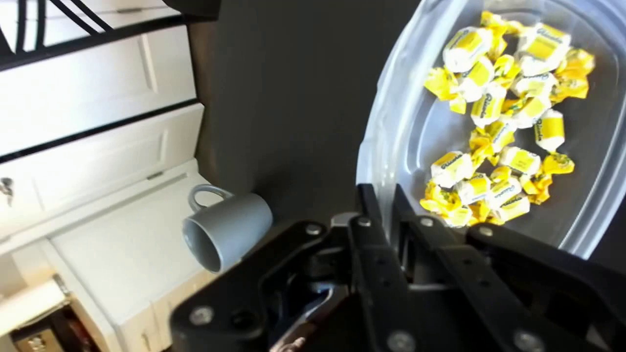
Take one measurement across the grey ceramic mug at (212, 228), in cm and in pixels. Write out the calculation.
Actual size ≈ 11.6 cm
Opposite edges: (183, 222), (262, 239)
Size in pixels = sqrt((262 - 183)^2 + (239 - 222)^2) = 81 px
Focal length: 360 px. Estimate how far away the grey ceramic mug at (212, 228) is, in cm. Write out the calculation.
Distance from the camera = focal length * actual size / size in pixels = 360 * 11.6 / 81 = 51.6 cm
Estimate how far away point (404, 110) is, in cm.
15.2
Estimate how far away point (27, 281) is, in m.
1.598
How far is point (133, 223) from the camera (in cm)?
187.9
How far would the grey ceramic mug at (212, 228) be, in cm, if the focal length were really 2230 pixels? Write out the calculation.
Distance from the camera = focal length * actual size / size in pixels = 2230 * 11.6 / 81 = 319.4 cm
